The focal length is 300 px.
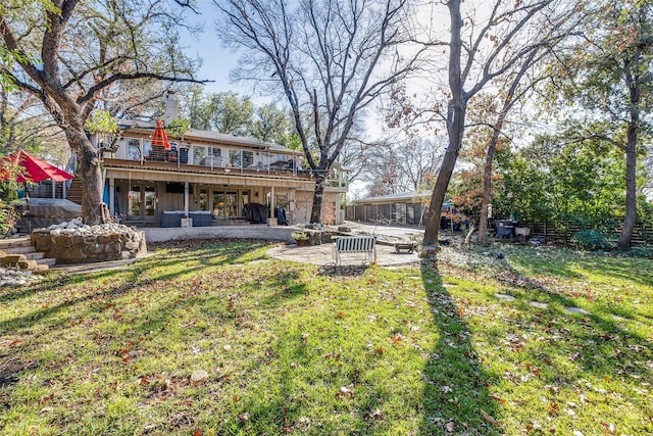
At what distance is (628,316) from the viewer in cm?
460

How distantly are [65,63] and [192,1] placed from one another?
519cm

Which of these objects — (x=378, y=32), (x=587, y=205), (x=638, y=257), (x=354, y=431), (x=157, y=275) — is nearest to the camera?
(x=354, y=431)

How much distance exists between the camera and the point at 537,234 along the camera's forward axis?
14.9 m

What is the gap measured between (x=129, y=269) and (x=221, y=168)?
1065cm

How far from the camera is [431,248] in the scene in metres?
9.50

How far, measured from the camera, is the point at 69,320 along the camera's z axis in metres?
4.24

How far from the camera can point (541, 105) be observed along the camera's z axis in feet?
39.1

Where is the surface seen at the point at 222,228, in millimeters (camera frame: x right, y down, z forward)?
(-4787, 472, 14055)

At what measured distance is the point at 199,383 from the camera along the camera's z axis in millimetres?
2811

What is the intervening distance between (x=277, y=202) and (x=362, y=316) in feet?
60.0

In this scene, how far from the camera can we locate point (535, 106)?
476 inches

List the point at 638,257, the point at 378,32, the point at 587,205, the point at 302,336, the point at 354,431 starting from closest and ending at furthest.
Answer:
1. the point at 354,431
2. the point at 302,336
3. the point at 638,257
4. the point at 587,205
5. the point at 378,32

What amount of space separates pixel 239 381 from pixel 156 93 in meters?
17.5

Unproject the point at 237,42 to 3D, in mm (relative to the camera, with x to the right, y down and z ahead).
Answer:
(-4636, -9114, 15789)

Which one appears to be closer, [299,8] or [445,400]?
[445,400]

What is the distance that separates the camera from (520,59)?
35.4ft

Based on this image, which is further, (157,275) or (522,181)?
(522,181)

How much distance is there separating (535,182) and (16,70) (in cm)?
1969

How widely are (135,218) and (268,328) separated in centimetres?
1660

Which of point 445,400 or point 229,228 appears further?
point 229,228

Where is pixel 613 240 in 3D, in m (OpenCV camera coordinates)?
(11.43, 0.89, 12.10)

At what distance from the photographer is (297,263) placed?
26.4ft
